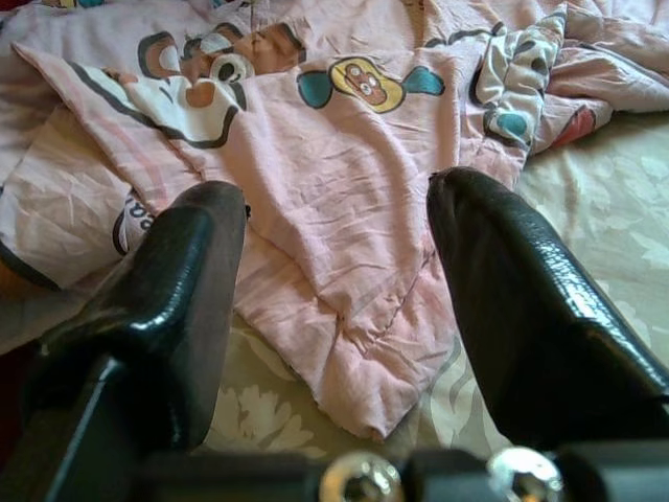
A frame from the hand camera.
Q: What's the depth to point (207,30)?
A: Looks like 0.554 meters.
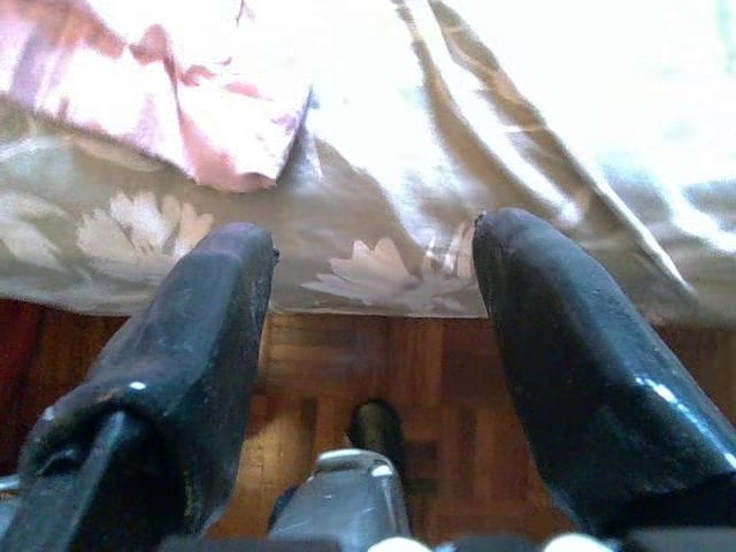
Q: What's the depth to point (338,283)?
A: Looks like 0.333 meters.
